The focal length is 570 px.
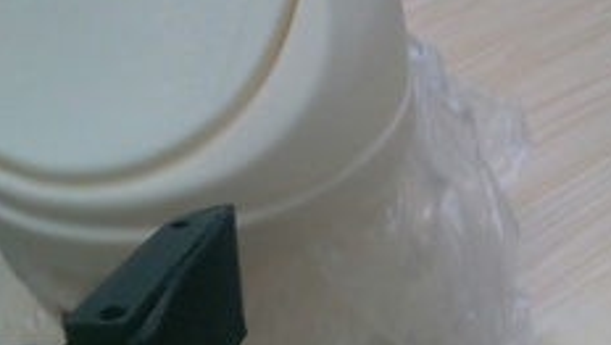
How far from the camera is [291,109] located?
127 millimetres

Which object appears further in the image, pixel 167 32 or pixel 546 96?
pixel 546 96

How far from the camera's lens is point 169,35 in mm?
136

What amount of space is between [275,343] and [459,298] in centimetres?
6.7

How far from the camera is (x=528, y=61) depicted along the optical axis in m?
0.379

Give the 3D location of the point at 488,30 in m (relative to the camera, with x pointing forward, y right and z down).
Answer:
(0.410, 0.134, -0.104)

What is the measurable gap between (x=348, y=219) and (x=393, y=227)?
0.79 inches

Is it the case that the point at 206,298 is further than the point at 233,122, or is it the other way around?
the point at 233,122

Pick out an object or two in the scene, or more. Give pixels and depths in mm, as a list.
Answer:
- bin [169, 56]: 135 mm

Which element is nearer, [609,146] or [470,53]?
[609,146]

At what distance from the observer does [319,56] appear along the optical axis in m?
0.128

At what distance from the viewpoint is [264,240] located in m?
0.137

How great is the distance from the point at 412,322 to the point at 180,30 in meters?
0.108

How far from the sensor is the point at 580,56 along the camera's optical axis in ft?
1.239

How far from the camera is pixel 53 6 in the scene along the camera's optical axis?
5.86 inches

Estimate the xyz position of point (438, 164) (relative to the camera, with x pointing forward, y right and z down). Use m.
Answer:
(0.181, 0.043, -0.003)

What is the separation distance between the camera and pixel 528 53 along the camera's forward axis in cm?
38.5

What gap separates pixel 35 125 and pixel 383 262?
0.094 metres
